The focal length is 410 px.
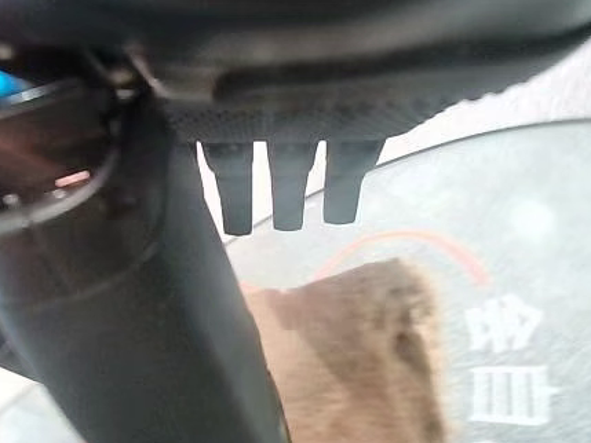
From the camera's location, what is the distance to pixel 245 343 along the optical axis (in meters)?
0.078

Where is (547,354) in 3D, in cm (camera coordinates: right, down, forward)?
(9.3, 5.0, 16.1)

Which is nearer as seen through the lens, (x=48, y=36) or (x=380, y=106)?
(x=48, y=36)

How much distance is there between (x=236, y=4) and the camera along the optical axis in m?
0.046

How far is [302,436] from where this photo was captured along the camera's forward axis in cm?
15.0

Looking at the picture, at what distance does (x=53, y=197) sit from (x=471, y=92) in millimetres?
58

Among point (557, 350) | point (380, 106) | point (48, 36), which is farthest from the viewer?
point (557, 350)

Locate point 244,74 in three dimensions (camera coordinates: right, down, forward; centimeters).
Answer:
(-0.7, -1.9, 5.5)

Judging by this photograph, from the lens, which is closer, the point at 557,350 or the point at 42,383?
the point at 42,383

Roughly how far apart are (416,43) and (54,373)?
0.066 m

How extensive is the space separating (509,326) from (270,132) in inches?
5.90

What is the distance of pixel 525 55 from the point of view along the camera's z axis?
0.057 m

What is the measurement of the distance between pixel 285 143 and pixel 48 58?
0.043 metres

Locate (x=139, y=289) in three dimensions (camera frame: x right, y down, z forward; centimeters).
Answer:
(-2.2, 1.0, 5.6)

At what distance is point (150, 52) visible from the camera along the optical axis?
5.0 cm

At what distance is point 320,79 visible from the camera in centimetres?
5.8

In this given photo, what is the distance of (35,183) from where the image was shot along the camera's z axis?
51 mm

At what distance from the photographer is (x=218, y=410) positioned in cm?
7.3

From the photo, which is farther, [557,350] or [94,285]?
[557,350]

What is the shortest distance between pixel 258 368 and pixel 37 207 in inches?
2.11

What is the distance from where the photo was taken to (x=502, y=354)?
17.0 cm

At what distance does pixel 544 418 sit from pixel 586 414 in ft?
0.039

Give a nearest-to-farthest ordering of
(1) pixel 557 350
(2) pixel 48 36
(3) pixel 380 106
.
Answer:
(2) pixel 48 36
(3) pixel 380 106
(1) pixel 557 350
